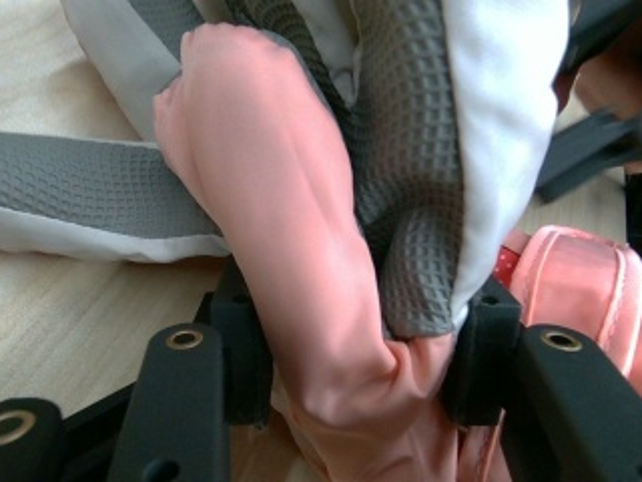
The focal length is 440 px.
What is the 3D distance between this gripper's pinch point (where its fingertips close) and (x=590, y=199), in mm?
214

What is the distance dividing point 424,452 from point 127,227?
69mm

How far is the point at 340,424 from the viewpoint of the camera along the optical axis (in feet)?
0.244

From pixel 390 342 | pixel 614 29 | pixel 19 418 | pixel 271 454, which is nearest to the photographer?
pixel 19 418

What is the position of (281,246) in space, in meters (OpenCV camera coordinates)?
(-0.006, 0.001, 0.065)

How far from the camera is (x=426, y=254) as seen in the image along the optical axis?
0.233ft

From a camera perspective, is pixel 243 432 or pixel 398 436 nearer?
pixel 398 436

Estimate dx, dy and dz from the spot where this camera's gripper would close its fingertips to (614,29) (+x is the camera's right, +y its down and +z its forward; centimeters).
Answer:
(8.2, -7.1, 1.9)

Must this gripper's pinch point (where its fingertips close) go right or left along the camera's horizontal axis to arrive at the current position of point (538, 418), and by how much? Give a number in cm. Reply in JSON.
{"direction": "right", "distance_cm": 2.5}

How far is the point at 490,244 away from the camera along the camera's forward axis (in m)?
0.070

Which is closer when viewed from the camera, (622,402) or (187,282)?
(622,402)

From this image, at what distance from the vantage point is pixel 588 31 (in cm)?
13.1

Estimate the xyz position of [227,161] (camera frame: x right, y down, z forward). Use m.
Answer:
(-0.014, -0.012, 0.064)

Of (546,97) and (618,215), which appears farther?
(618,215)

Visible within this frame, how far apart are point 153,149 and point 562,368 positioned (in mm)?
81

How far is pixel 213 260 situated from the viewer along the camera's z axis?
0.343 feet

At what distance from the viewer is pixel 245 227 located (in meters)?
0.066

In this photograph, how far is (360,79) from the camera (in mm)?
69

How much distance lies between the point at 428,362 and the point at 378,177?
32mm

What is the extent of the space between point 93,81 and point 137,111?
4.2cm

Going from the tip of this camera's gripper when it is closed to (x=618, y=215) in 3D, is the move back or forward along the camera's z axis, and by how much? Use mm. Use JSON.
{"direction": "forward", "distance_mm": 159}

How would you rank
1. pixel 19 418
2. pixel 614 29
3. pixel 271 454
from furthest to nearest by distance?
1. pixel 614 29
2. pixel 271 454
3. pixel 19 418

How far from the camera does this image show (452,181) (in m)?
0.066

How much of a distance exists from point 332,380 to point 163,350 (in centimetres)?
2.7

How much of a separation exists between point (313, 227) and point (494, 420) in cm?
5.0

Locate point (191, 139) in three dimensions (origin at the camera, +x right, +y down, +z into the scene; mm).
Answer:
(-20, -16, 67)

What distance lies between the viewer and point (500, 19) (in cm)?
5.8
